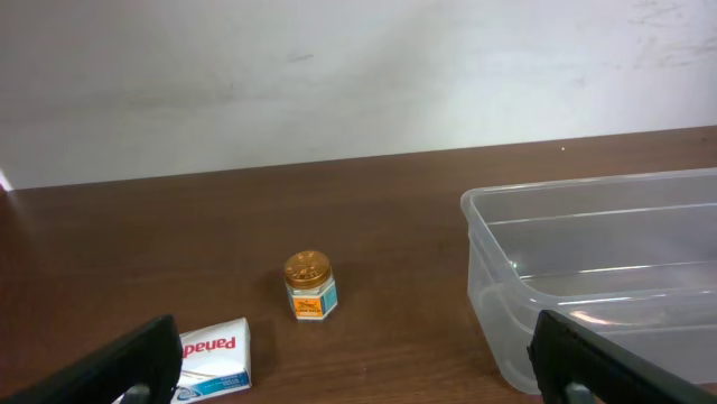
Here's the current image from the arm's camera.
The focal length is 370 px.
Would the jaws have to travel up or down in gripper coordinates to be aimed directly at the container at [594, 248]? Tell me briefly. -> The gripper should go down.
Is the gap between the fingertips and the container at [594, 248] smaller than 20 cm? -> no
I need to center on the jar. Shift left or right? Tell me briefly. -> That's left.
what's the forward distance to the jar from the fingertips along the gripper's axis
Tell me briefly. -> Still 16.4 cm.
